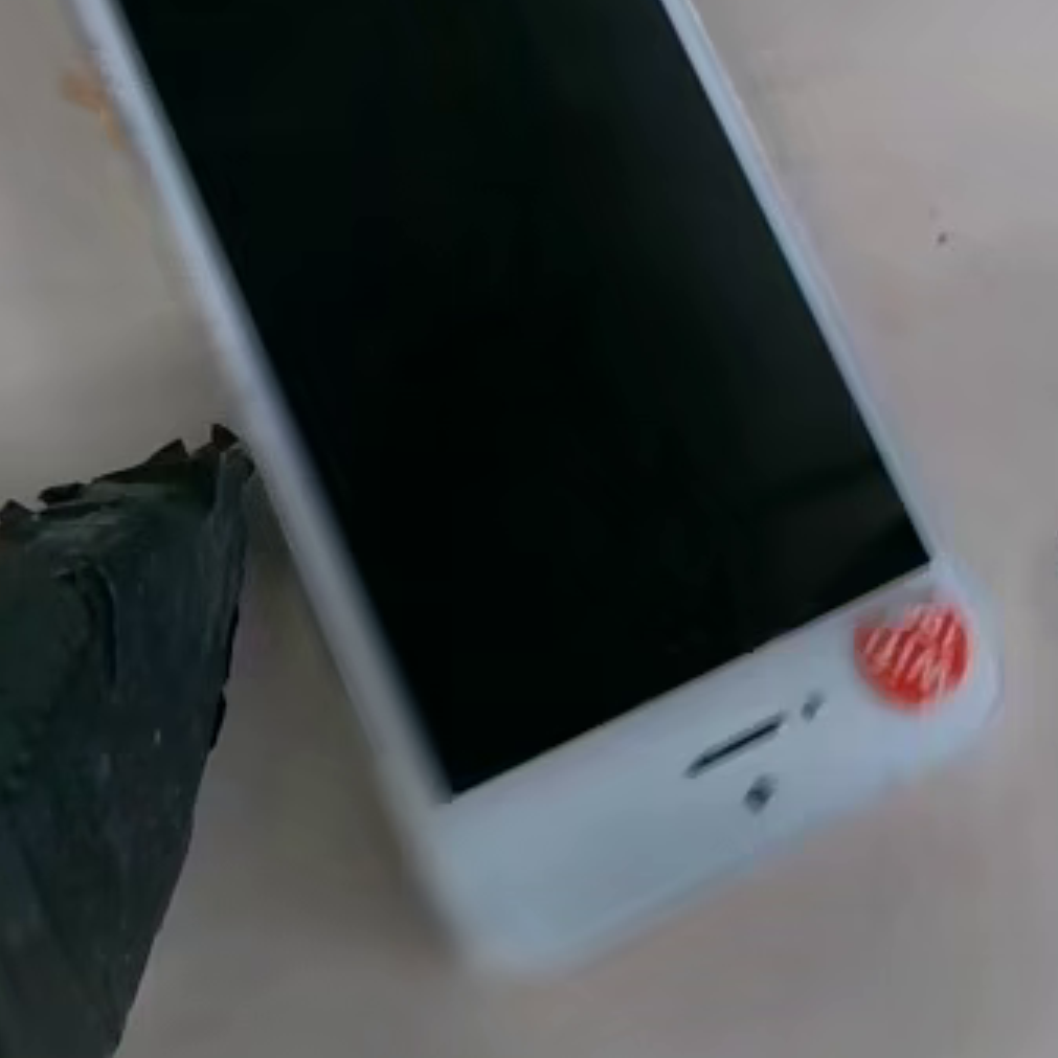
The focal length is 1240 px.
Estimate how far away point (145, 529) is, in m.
0.080
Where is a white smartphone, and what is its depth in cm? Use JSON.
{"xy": [648, 613], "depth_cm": 10.5}
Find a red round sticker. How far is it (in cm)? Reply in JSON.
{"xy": [912, 660], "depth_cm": 10.7}
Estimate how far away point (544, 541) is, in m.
0.104
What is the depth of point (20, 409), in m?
0.106
